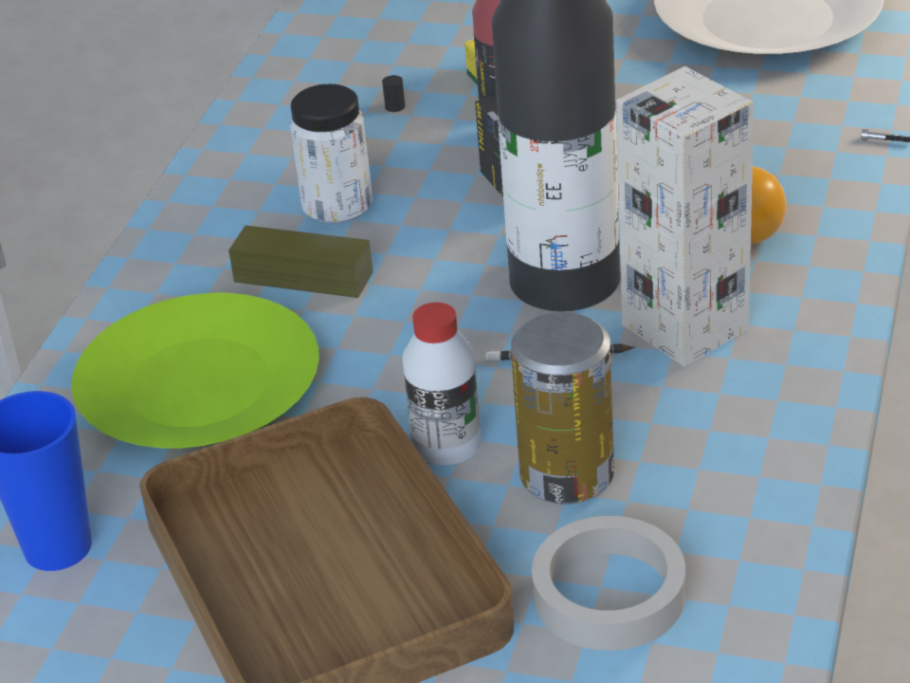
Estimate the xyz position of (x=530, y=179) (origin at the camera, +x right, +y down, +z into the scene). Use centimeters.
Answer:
(5.6, -12.0, 147.5)

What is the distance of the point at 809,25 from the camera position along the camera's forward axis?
185.9cm

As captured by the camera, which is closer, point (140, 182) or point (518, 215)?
point (518, 215)

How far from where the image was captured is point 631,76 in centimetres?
181.7

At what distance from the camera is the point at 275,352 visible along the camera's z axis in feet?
4.97

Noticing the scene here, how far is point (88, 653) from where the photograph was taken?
1290mm

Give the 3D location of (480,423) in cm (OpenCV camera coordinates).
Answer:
(1.8, 5.9, 141.7)

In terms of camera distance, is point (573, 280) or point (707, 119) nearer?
point (707, 119)

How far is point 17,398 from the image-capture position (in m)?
1.33

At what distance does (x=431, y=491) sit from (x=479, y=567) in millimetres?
75

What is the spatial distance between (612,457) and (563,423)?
6.8 centimetres

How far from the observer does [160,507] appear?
139.2 cm

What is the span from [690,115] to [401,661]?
431 millimetres

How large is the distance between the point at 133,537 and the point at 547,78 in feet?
1.43

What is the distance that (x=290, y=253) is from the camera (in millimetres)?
1576

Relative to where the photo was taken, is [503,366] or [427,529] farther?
[503,366]

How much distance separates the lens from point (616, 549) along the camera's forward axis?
1.32 meters
